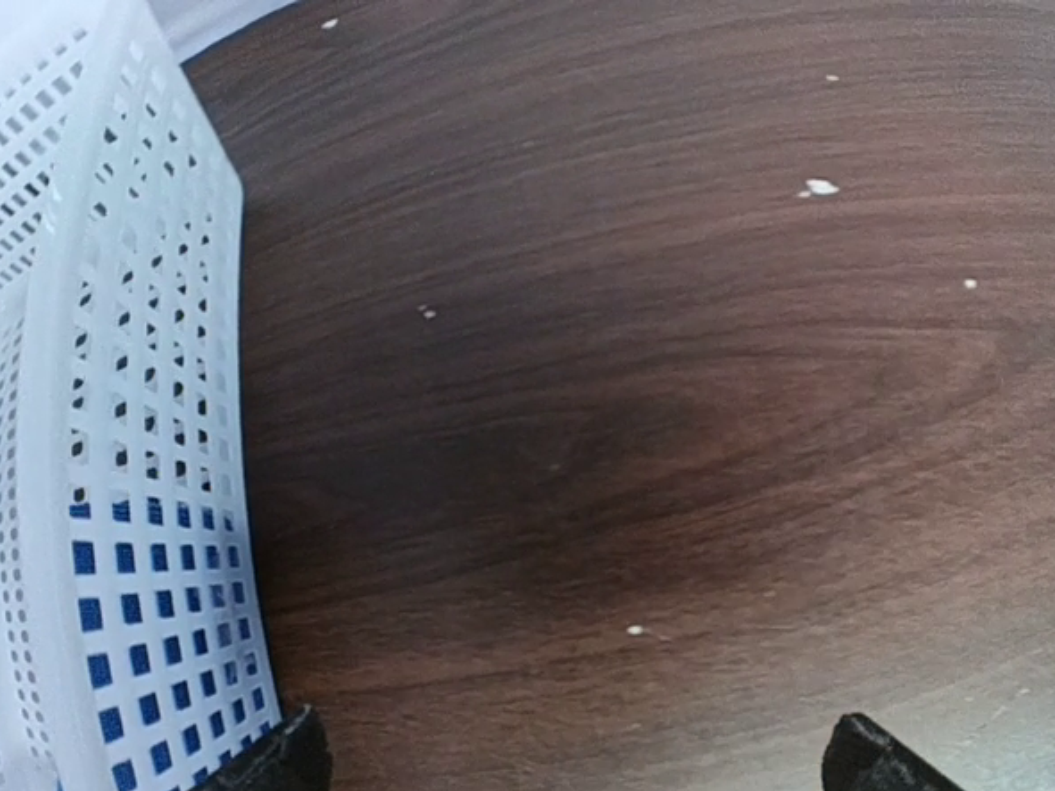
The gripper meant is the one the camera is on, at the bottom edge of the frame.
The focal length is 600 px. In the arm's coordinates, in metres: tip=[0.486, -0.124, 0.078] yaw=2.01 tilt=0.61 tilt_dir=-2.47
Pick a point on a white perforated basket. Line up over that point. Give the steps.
White perforated basket: pixel (129, 679)
Spot straight below the gripper: (613, 680)
Offset right in the image: about -0.096 m
Offset up in the image: about 0.003 m
Image right, in the arm's axes = (cos(yaw), sin(yaw)) = (cos(2.01), sin(2.01)) = (-0.425, 0.905)
Image up, in the arm's axes = (-sin(yaw), cos(yaw)) = (-0.905, -0.425)
Move = offset right * image right + offset up * image up = -0.096 * (-0.425, 0.905) + 0.003 * (-0.905, -0.425) = (0.038, -0.088) m
New position = tip + move = (0.486, -0.124) + (0.038, -0.088) = (0.524, -0.212) m
Distance to move = sqrt(0.038^2 + (-0.088)^2) = 0.096 m
Lined up before the move (within 0.02 m)? 0.096 >= 0.02, so no
